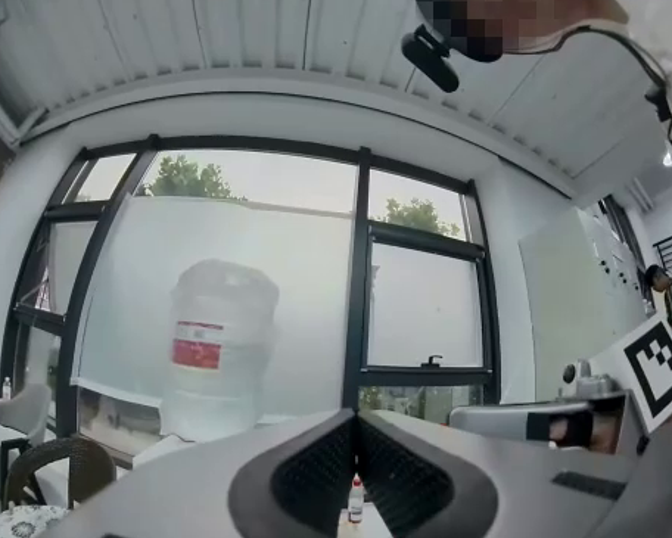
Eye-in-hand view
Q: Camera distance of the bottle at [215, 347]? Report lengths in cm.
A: 44.5 cm
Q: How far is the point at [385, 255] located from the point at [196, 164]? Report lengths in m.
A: 1.490 m
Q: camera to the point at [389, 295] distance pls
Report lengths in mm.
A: 1199 mm
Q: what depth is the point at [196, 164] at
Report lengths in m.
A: 1.464 m
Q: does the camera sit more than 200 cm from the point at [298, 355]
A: no
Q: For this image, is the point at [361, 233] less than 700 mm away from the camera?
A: no
